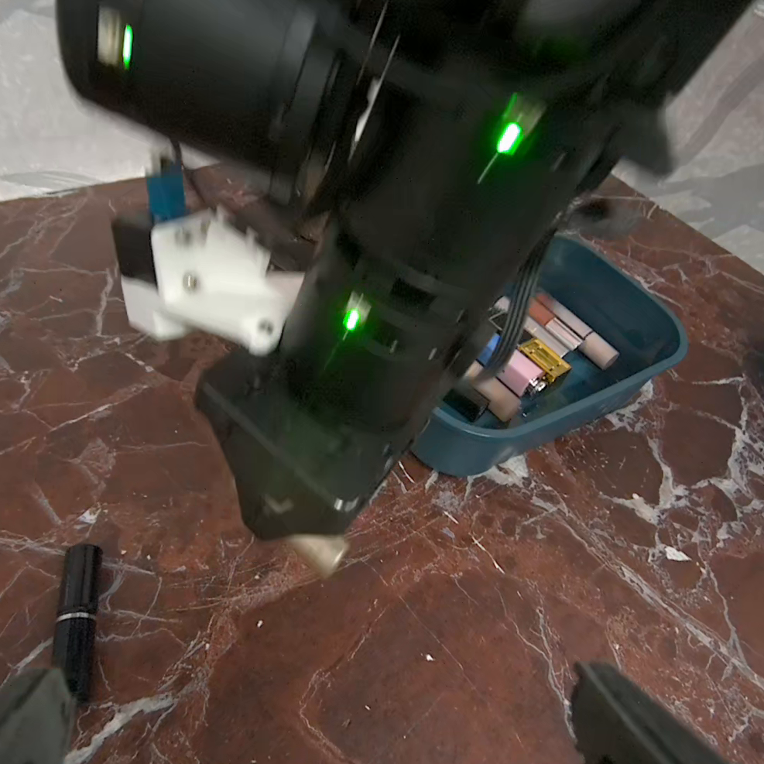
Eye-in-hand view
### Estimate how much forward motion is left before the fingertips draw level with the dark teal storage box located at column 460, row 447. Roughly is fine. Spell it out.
Twenty-two centimetres.

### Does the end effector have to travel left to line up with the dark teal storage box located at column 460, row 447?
No.

